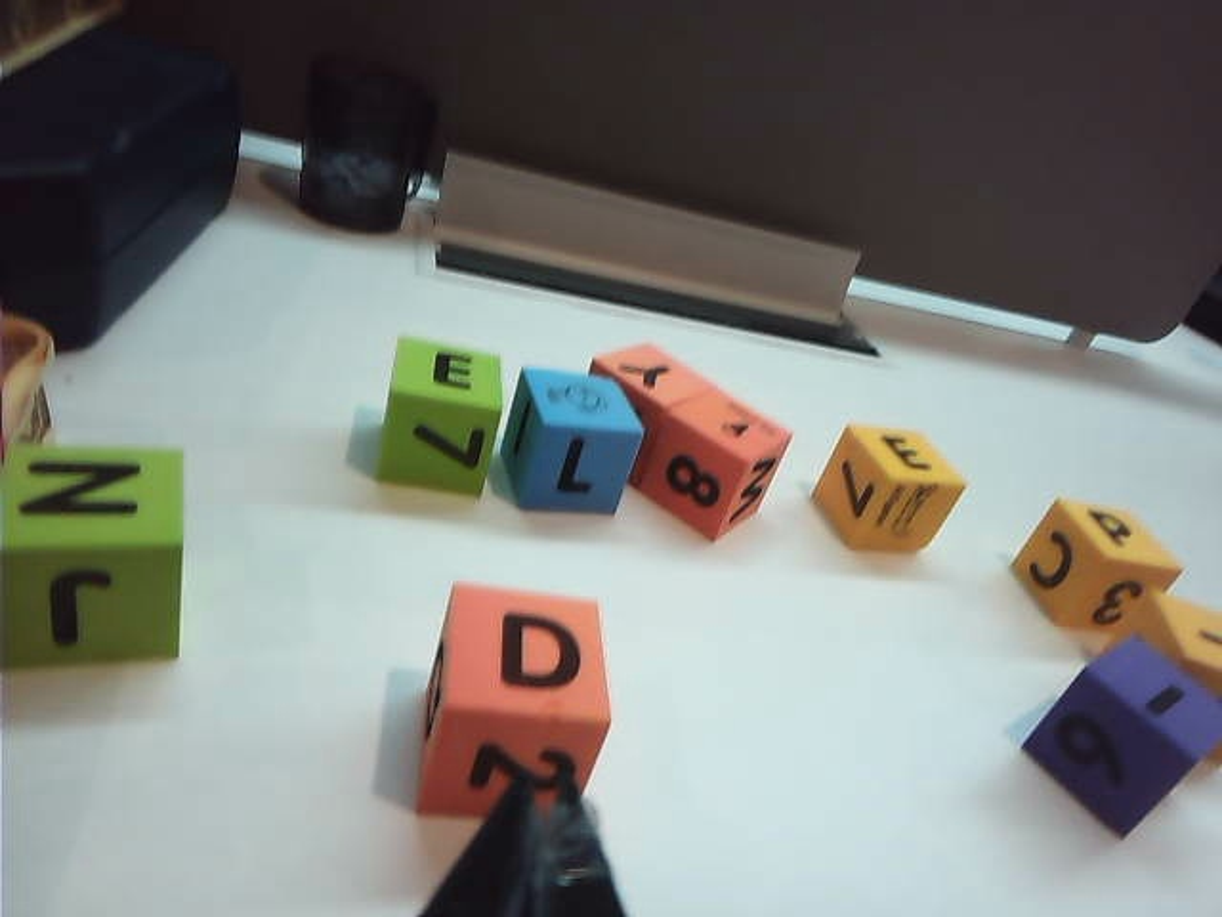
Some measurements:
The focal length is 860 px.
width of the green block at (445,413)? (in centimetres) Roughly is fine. approximately 5 centimetres
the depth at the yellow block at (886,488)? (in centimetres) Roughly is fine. approximately 45 centimetres
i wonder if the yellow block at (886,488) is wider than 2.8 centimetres yes
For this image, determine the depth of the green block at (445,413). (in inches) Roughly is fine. approximately 15 inches
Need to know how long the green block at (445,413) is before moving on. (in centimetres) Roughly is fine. approximately 7 centimetres
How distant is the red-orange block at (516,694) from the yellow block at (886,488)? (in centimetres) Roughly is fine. approximately 26 centimetres
